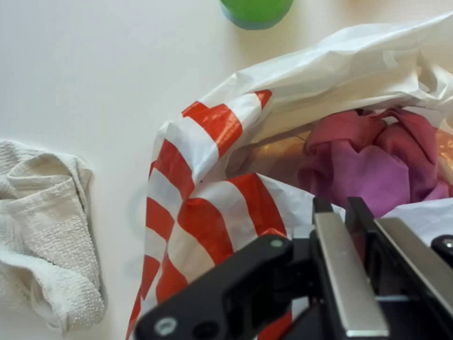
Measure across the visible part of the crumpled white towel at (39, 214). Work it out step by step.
Physical span: about 18.1 cm
Edge pixels: (39, 150), (39, 317)
Span in pixels = 317 - 150 = 167 px
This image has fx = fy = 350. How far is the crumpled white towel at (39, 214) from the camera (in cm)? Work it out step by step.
Distance = focal length * physical span / span in pixels = 350 * 18.1 / 167 = 37.9 cm
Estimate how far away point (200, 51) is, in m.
0.373
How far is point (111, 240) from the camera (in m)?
0.404
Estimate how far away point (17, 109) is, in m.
0.411
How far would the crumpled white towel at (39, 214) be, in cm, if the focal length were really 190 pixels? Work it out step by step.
Distance = focal length * physical span / span in pixels = 190 * 18.1 / 167 = 20.6 cm
